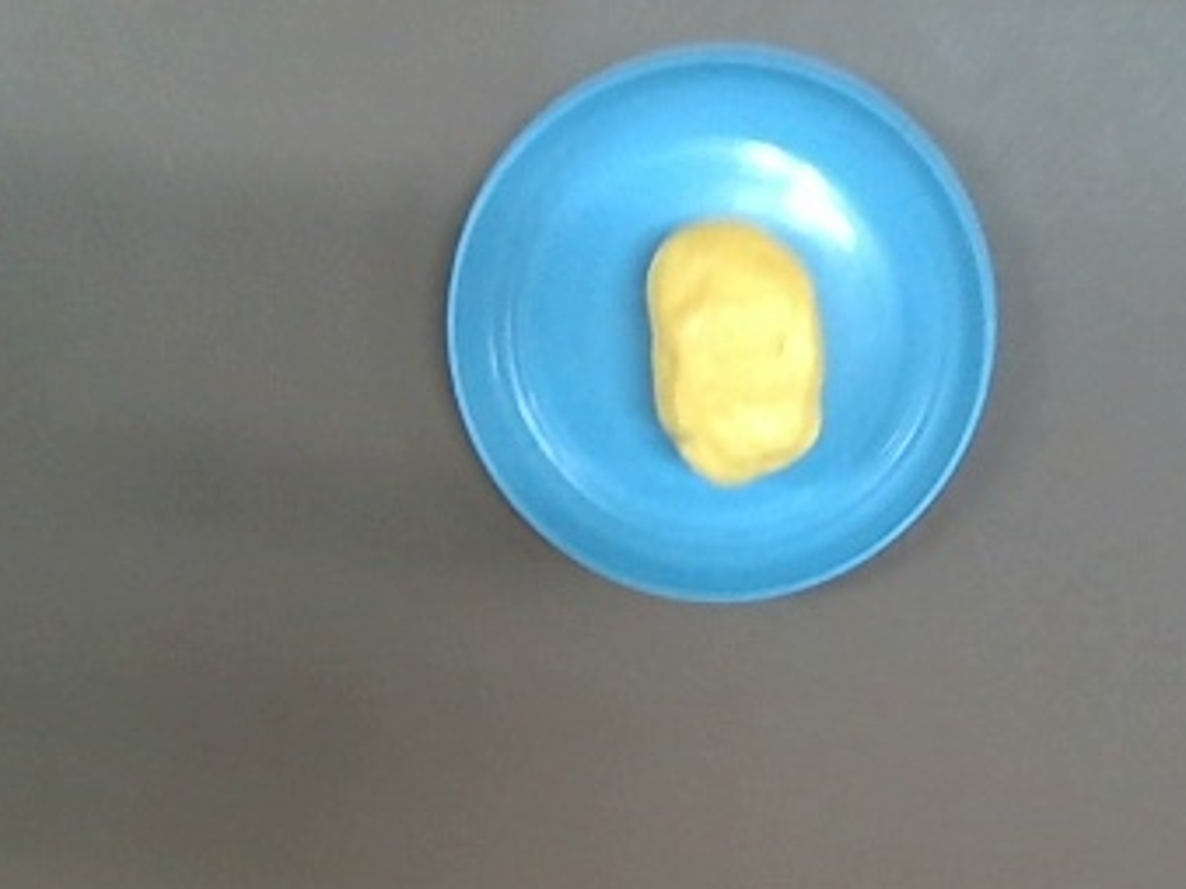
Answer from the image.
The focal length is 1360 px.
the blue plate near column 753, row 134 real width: 20 centimeters
